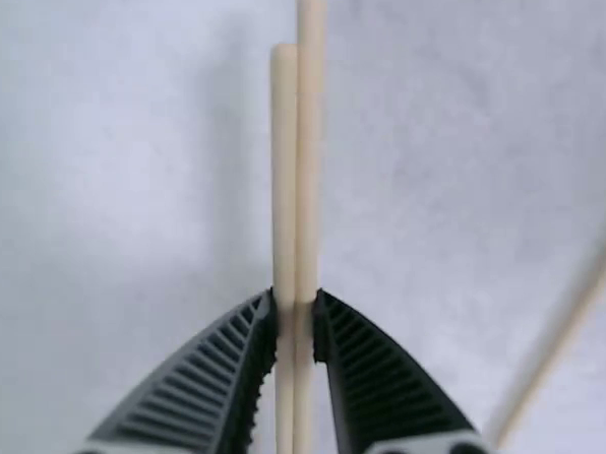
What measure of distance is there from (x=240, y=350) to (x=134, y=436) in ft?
0.09

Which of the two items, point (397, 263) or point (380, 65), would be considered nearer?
point (380, 65)

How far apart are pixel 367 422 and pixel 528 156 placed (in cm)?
8.8

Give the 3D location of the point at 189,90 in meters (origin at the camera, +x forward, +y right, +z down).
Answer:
(0.121, -0.030, -0.036)

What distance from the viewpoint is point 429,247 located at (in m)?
0.14

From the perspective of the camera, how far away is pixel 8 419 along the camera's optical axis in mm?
179

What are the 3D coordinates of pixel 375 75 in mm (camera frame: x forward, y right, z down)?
(119, 19, -39)

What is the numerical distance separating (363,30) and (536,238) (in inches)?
3.25

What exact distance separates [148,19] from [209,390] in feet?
0.29

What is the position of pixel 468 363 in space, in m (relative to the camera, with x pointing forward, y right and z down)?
(0.165, 0.059, 0.049)

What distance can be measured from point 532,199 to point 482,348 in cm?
5.8

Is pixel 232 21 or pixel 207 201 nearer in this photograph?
pixel 232 21

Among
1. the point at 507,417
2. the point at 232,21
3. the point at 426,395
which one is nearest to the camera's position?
the point at 426,395

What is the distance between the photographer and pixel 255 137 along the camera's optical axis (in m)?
0.13

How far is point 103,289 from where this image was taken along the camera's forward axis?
151mm

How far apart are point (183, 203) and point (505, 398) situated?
0.454 ft

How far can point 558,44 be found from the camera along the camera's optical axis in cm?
11.5

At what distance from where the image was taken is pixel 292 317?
12.9 centimetres

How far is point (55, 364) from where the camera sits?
166 mm

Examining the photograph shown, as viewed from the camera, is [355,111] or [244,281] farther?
[244,281]

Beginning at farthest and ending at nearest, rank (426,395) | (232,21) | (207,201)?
(207,201)
(232,21)
(426,395)

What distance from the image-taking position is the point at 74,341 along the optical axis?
0.16 meters

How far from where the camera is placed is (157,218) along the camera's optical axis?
0.454ft
